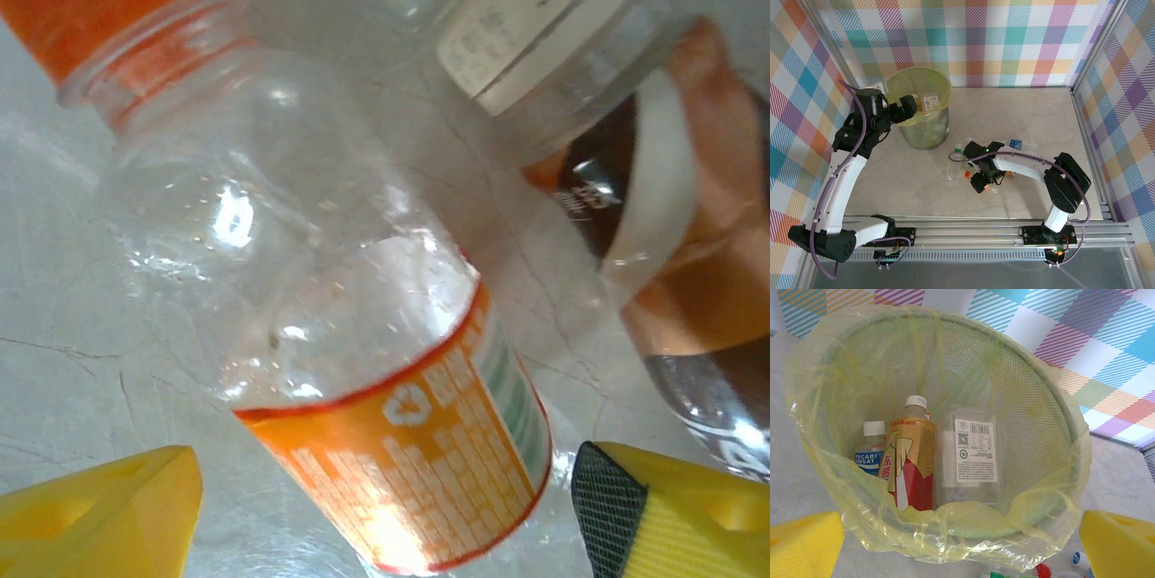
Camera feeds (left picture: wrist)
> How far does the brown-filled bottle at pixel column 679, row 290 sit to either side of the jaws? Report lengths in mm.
Something like 51 mm right.
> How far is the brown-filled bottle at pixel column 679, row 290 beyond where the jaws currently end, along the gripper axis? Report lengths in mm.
That'd be 6 mm.
